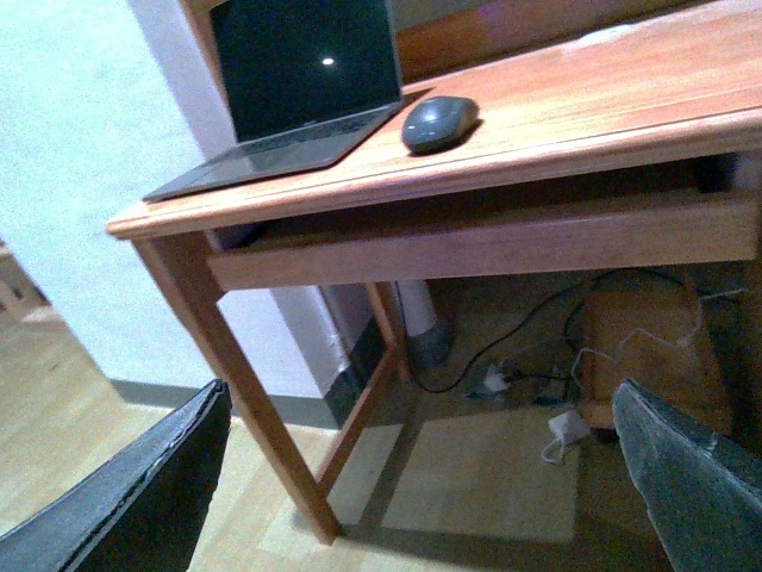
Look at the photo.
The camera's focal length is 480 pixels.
(1) To center the gripper on the domed oval mouse, go left or right?
Solution: right
(2) tcp to the domed oval mouse along the approach axis, how far
Give it in millimeters.
Solution: 329 millimeters
